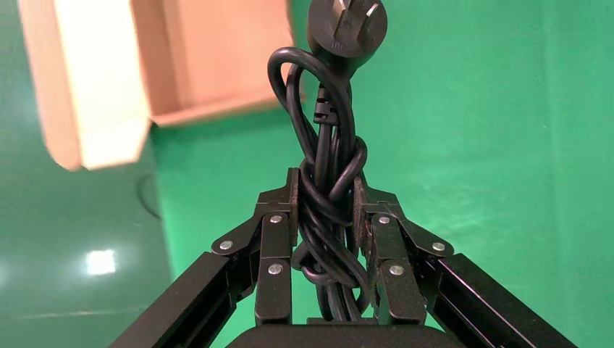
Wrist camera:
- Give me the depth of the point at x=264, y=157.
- 40 cm.
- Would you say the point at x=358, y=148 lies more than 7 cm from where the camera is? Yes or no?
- Yes.
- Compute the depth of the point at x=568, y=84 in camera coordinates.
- 33 cm.
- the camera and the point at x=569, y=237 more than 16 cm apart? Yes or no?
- Yes.
